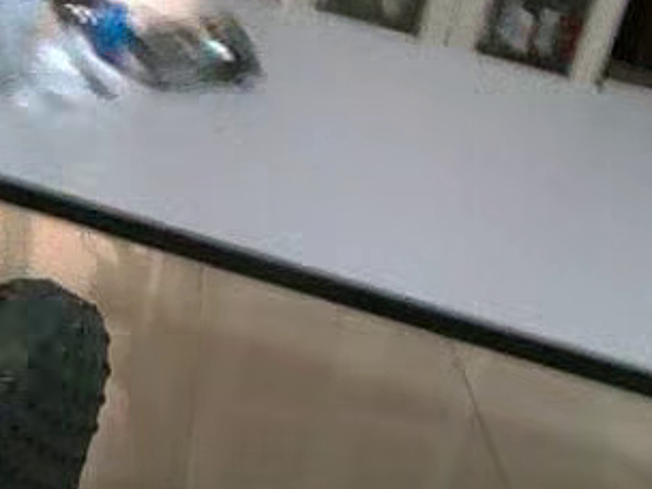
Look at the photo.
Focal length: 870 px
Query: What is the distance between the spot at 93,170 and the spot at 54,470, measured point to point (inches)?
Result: Around 15.9 in, point to point.
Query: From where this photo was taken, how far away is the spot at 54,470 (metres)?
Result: 0.086 m or so.
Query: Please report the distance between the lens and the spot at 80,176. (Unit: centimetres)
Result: 46.3 cm, roughly.
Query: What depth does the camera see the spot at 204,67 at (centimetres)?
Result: Looks like 63.4 cm.
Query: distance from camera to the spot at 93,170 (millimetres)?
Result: Estimated at 472 mm.
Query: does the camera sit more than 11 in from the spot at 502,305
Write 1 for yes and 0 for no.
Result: 1
